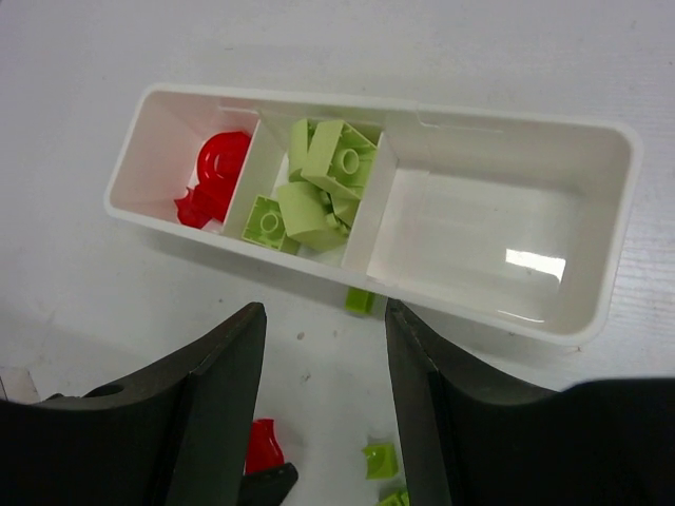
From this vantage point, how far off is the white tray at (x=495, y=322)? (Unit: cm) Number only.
17.6
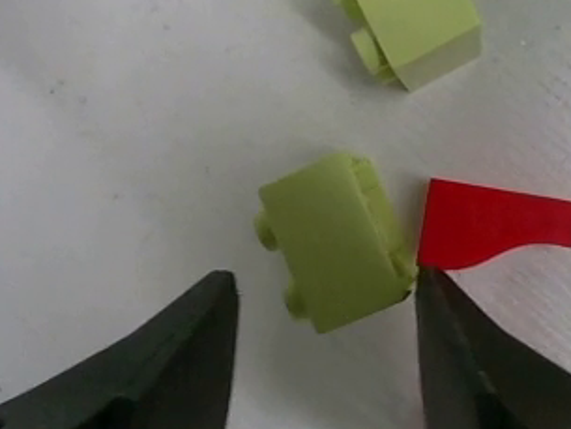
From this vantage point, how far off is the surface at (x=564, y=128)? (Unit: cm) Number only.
16.1
